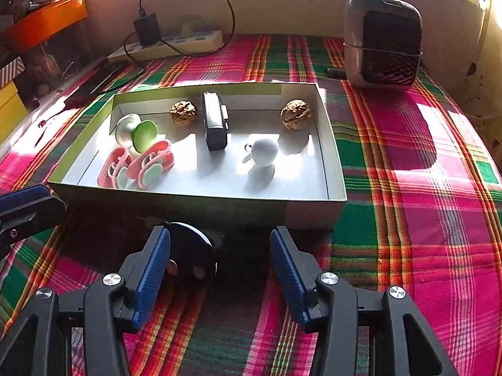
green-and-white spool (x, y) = (137, 135)
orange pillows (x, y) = no orange pillows in view
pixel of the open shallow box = (180, 205)
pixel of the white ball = (265, 151)
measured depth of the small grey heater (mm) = 207
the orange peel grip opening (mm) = can't see any orange peel
